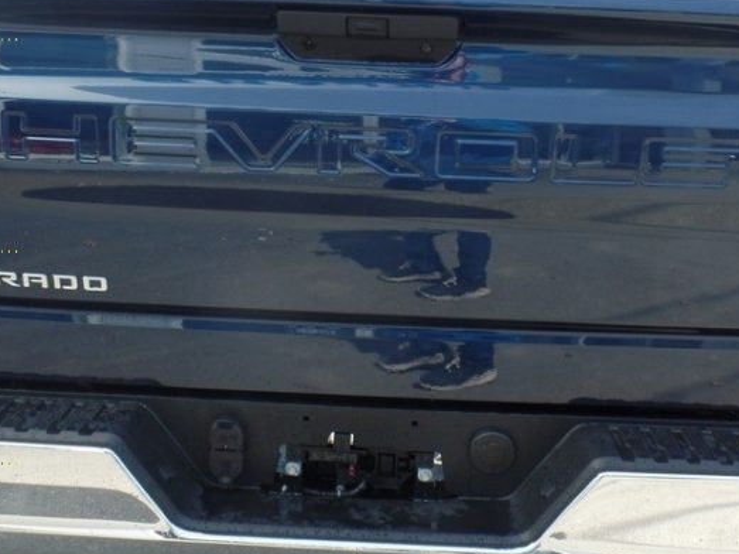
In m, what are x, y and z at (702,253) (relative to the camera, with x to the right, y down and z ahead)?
(0.70, -0.05, 1.95)

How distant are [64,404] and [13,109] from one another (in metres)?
0.66

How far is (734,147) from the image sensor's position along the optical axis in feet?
6.16

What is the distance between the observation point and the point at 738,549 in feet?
6.51

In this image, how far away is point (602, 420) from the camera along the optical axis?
82.4 inches

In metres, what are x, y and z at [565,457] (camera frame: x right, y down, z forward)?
(0.43, 0.40, 2.06)

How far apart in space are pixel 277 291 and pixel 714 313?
3.09 feet

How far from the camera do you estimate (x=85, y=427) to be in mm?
2031

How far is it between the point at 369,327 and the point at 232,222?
0.37m

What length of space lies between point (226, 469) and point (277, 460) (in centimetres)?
12

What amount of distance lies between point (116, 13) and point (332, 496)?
1.15 m

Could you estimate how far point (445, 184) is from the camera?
194 cm

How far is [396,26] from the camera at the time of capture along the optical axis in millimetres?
1886

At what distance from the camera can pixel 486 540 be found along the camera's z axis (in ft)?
6.61

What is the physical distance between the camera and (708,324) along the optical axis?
201 cm

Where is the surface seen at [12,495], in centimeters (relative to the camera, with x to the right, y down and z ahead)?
(-77, 47, 205)

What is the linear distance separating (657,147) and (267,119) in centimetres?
80

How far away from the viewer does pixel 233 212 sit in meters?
1.99
